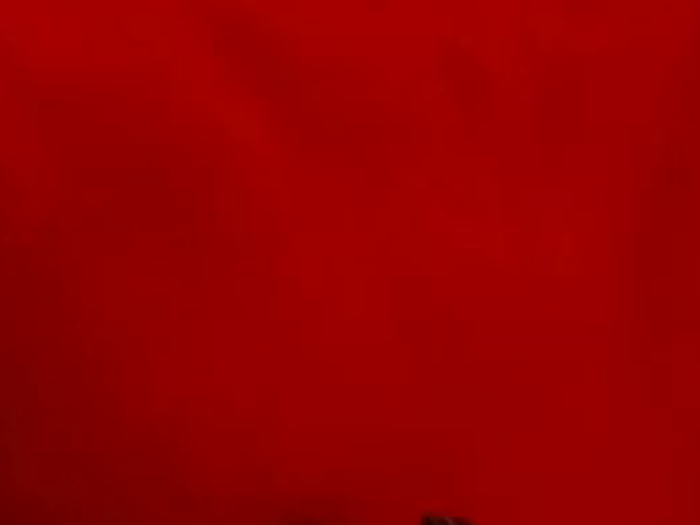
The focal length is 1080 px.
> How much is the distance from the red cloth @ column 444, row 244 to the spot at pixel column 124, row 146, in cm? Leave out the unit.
5.7
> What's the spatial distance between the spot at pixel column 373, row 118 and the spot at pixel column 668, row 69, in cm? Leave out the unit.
5.8
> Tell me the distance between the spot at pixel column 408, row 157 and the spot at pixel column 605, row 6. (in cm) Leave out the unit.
4.7
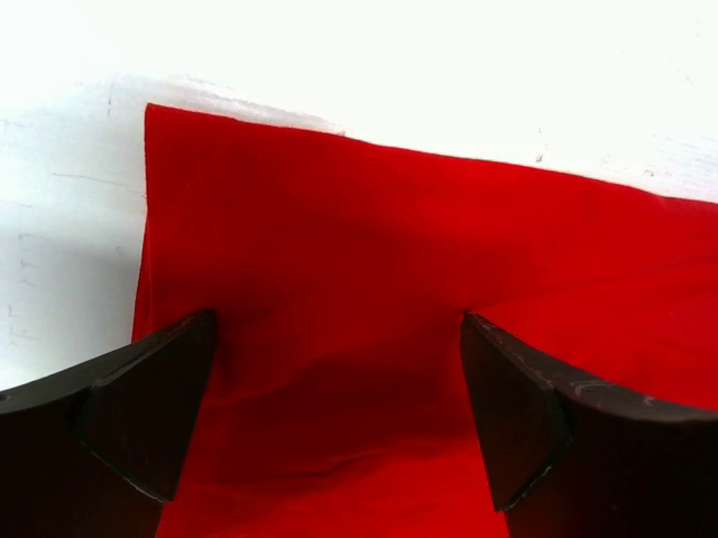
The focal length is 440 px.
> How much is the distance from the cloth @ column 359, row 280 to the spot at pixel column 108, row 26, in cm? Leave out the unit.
10.3
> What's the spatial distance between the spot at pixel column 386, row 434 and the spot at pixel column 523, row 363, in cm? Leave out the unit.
7.7
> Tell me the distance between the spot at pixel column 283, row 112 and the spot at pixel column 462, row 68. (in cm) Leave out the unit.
5.7
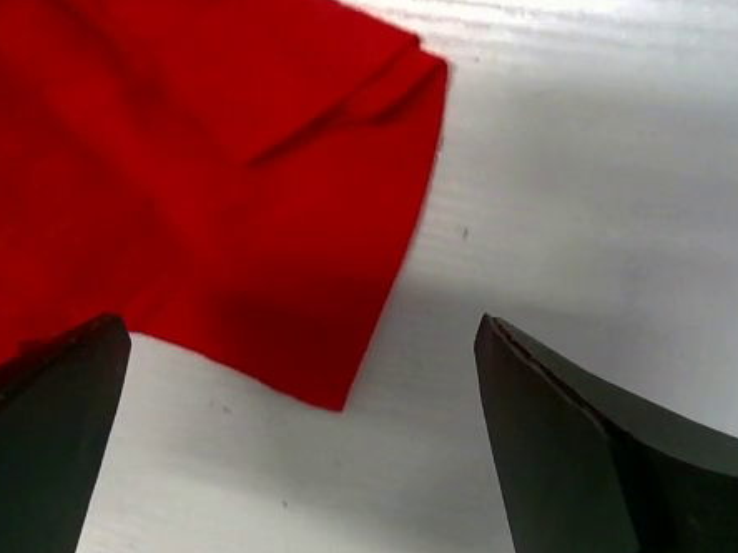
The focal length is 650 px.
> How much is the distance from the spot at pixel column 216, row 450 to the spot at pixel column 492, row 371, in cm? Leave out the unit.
10.1
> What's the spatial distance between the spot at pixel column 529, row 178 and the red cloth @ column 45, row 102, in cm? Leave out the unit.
11.6
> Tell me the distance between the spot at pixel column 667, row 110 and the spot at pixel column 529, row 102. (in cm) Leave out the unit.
2.9
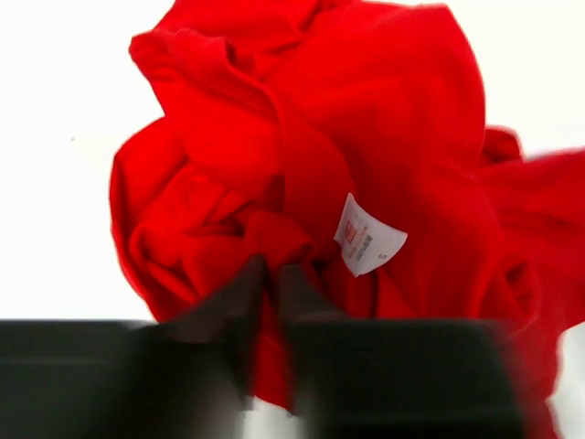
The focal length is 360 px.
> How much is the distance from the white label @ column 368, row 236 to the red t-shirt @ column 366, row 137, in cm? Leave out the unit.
3.9
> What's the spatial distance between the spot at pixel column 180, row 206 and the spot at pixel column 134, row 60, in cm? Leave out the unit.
7.4
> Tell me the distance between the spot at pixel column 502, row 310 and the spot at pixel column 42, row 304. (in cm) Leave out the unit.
24.5
